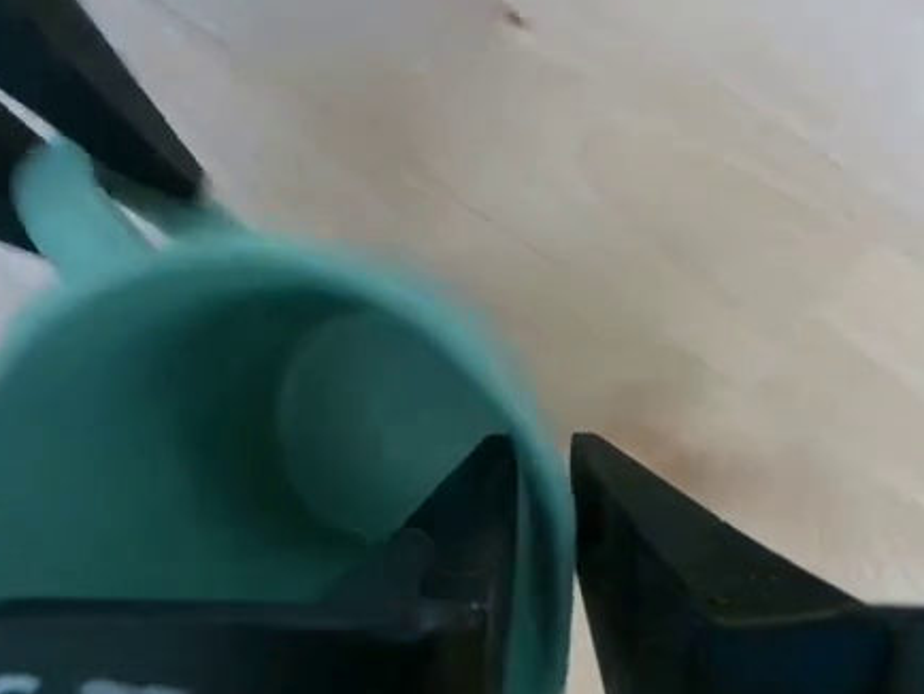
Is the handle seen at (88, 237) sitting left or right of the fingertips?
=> Left.
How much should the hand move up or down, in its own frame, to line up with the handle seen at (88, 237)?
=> Up 1.3 inches.
